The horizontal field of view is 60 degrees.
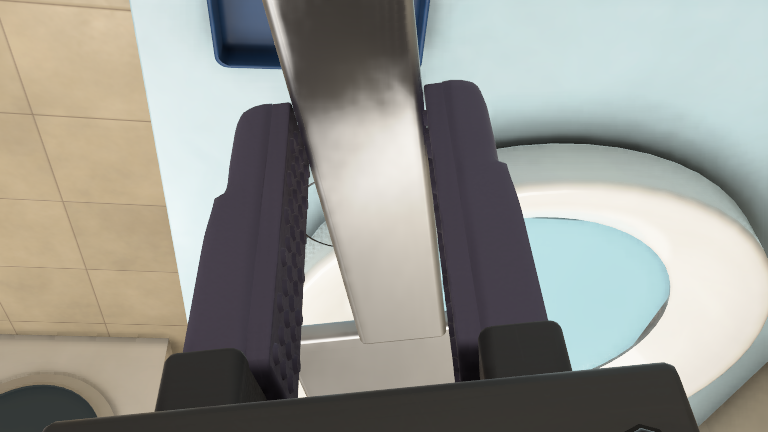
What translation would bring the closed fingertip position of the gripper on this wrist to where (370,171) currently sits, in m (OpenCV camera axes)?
(0.001, 0.009, 0.004)

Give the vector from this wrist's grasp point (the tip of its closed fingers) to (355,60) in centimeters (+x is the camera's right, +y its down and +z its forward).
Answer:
(-0.1, -0.9, -1.6)

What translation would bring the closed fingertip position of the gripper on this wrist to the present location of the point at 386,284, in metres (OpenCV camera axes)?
(0.005, 0.034, 0.033)

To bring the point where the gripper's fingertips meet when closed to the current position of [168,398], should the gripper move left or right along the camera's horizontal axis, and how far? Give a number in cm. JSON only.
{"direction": "left", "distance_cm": 2.3}

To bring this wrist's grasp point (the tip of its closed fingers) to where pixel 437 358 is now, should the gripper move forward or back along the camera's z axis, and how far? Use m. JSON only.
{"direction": "forward", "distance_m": 0.069}

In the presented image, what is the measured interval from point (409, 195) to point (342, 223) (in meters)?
0.017

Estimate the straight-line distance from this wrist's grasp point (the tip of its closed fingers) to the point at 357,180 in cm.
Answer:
1.2

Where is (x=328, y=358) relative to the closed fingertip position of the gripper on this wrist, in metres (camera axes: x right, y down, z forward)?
(-0.012, 0.059, 0.066)

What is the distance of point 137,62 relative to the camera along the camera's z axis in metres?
1.481

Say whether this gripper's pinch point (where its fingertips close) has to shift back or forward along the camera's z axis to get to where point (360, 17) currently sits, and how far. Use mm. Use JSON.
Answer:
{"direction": "back", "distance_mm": 22}

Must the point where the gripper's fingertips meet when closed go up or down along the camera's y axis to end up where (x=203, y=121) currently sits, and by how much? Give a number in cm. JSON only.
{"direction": "up", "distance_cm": 5.0}

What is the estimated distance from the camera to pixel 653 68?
1.514 ft

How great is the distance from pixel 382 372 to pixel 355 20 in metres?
0.124

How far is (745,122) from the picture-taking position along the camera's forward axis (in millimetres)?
502

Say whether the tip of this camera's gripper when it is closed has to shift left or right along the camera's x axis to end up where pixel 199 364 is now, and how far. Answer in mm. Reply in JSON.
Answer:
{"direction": "left", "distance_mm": 19}

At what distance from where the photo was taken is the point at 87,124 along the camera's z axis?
1.604 metres

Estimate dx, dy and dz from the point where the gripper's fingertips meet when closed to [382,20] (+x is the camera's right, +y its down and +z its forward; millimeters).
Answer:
(4, -14, -21)

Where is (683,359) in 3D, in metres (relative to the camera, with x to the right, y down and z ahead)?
(0.310, 0.149, 0.690)

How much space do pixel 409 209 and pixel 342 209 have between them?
0.047 feet

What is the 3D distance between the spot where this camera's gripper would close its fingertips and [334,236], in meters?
0.030
